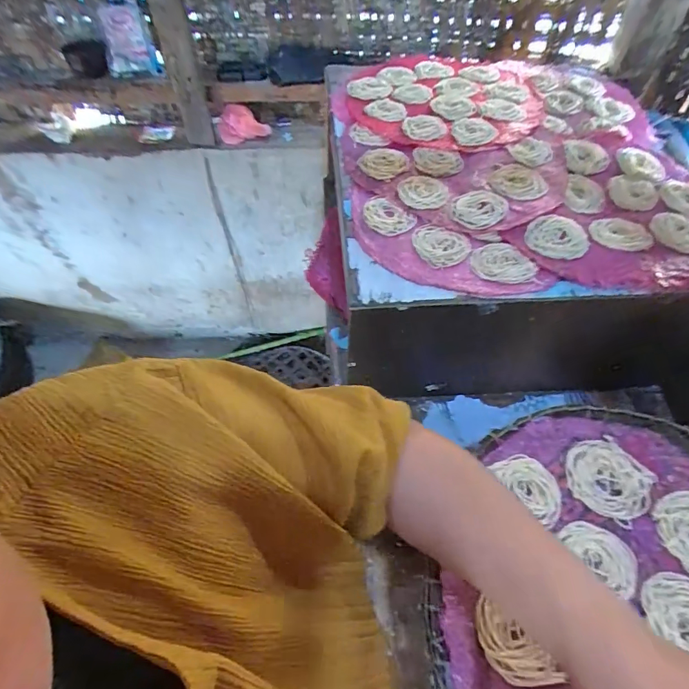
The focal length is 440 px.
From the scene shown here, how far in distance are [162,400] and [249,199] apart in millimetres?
1072

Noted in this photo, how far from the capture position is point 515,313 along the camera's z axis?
0.534m

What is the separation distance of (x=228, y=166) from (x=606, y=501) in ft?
3.443

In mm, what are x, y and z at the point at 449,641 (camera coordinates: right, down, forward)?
(84, 237, 350)

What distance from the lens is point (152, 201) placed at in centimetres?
117.8

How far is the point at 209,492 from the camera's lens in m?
0.206

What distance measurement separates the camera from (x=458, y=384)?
0.675m

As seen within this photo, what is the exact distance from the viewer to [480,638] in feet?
1.140

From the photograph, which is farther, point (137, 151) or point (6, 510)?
point (137, 151)

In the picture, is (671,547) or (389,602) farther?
(389,602)

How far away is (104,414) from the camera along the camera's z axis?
195mm

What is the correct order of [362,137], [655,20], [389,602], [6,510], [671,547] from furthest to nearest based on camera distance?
1. [655,20]
2. [362,137]
3. [389,602]
4. [671,547]
5. [6,510]

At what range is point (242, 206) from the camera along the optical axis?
3.915 feet

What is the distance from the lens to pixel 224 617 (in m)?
0.196

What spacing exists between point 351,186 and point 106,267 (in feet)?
3.558

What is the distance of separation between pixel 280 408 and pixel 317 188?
998 mm

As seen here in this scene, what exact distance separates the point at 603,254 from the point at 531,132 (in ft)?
0.861

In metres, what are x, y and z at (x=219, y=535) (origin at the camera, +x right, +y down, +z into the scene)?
(-0.059, 0.091, 0.208)

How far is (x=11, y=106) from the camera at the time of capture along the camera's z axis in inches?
40.74

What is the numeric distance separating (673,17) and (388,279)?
920 mm

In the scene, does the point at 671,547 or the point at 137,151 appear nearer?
the point at 671,547

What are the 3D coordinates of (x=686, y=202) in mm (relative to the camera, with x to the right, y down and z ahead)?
(478, -199, 611)

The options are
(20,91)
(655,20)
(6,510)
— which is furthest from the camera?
(20,91)
